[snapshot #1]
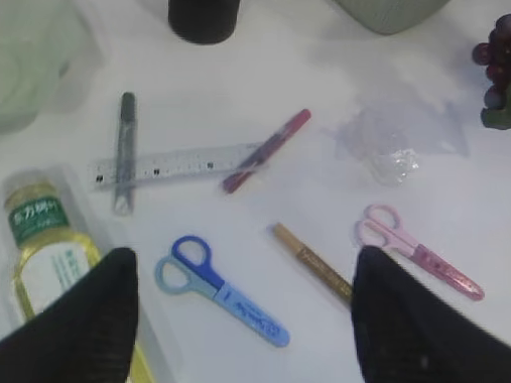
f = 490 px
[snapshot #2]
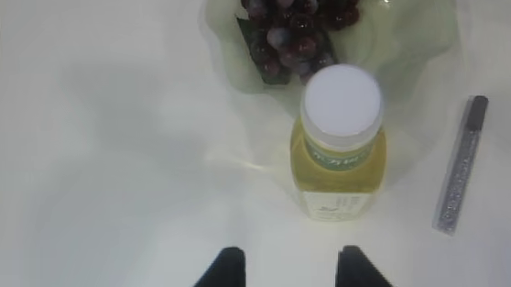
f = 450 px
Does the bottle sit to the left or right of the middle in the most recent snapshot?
right

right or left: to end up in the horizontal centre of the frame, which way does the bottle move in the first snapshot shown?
right

